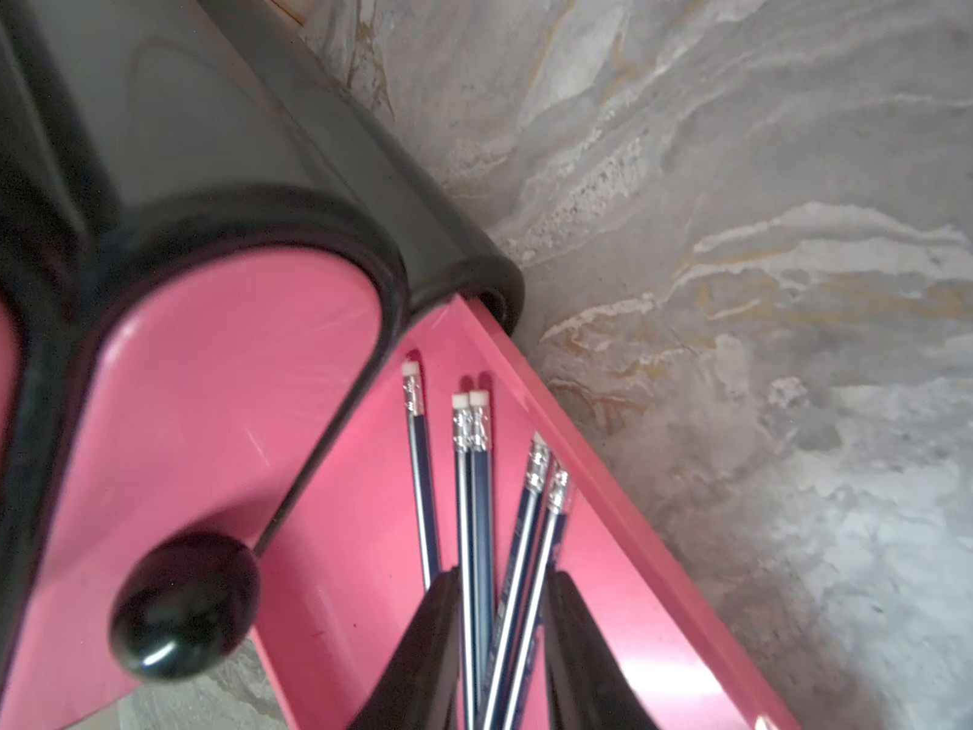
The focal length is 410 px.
- Is the round black knob @ column 185, row 604 less than 110 mm from the gripper's fingertips? Write 1 for yes and 0 for no.
= 1
